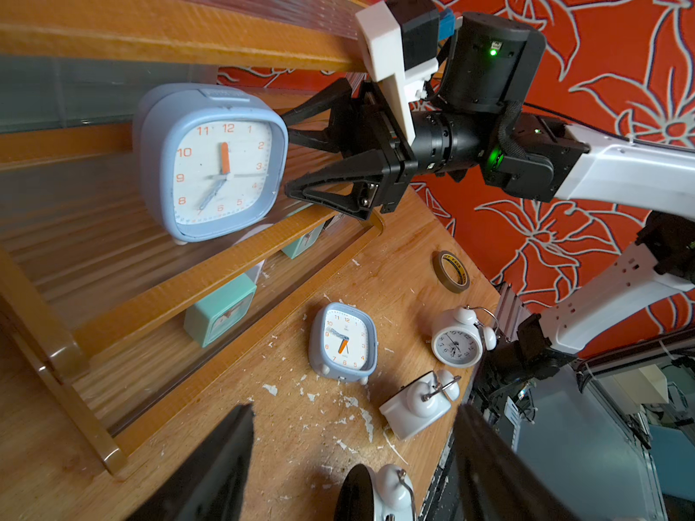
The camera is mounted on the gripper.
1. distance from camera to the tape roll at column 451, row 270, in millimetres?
698 millimetres.
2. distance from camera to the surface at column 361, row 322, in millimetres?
435 millimetres.
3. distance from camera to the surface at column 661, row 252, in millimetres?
357 millimetres.
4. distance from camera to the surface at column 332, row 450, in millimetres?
350 millimetres.
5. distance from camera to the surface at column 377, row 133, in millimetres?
244 millimetres.
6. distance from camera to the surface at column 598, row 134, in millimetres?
264 millimetres.
